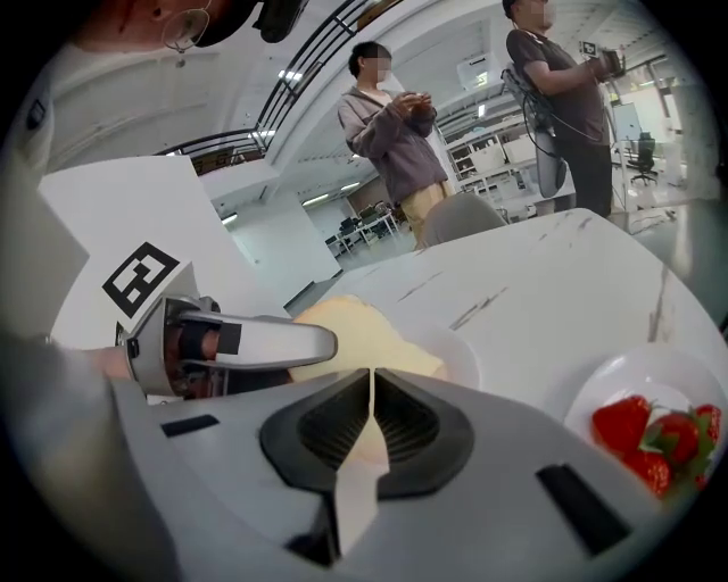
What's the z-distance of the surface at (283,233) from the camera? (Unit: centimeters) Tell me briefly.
The surface at (283,233) lies at roughly 366.0 cm from the camera.
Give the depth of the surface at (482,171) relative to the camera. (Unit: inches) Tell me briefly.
The surface at (482,171) appears at a camera distance of 54.4 in.
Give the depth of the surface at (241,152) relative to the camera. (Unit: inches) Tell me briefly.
The depth of the surface at (241,152) is 89.7 in.
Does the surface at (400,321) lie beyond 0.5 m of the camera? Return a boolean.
False
